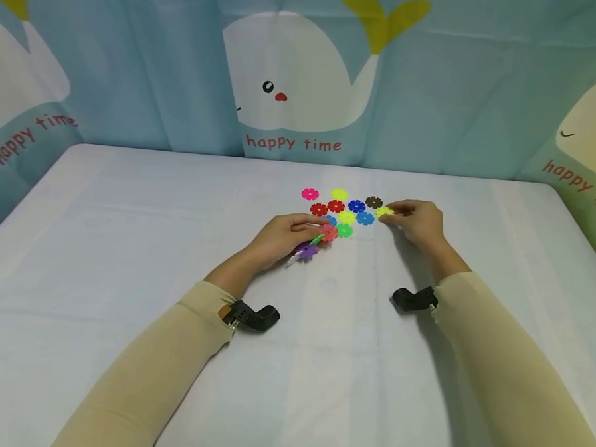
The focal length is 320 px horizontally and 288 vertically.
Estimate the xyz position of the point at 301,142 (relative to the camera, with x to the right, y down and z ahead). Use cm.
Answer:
(0.7, -17.5, 61.5)

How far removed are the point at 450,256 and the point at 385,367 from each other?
18.6 centimetres

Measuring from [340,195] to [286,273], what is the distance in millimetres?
208

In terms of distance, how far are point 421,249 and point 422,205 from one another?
0.097 meters

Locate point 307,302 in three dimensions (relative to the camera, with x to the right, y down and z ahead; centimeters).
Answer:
(1.4, 12.7, 45.6)

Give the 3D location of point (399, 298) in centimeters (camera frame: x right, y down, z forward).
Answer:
(14.5, 11.8, 44.0)

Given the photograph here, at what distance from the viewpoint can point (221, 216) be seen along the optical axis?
535 mm

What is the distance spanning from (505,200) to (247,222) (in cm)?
51.6

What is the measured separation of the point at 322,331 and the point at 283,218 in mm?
186

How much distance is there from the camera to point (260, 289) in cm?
46.9

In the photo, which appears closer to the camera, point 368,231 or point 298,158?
point 368,231

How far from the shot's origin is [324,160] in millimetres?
659

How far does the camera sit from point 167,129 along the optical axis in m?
0.618

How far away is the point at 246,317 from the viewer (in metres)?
0.396

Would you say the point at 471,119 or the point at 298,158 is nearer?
the point at 471,119

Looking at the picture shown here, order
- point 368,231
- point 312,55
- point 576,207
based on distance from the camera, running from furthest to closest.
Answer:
point 576,207 > point 368,231 > point 312,55

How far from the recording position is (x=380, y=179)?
64.6 cm

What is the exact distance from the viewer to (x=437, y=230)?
46.9 cm

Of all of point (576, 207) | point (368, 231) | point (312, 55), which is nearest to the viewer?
point (312, 55)

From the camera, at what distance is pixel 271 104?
0.540m

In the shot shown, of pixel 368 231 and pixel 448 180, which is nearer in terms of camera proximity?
pixel 368 231

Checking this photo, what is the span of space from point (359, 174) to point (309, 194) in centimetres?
13.0

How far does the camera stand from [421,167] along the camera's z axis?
65.8 centimetres
